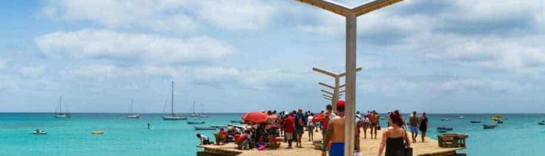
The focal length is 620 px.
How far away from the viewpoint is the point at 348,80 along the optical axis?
7081 millimetres

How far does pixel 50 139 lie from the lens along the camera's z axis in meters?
71.0

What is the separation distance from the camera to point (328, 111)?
54.2ft

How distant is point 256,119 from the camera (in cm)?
2063

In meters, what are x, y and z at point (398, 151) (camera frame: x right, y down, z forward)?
(1.88, 1.10, 9.04)

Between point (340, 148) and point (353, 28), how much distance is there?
2844 mm

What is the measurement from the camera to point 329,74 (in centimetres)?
1997

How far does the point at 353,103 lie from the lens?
23.1 feet

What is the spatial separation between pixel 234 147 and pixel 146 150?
30.5 meters

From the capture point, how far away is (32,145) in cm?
5903

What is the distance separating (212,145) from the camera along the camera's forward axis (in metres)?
21.0

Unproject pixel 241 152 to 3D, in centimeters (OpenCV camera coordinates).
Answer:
(-87, 219, 1833)

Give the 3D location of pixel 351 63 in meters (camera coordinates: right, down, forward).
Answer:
(0.92, -0.17, 7.06)

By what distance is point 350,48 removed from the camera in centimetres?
710

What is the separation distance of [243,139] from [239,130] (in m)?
3.82
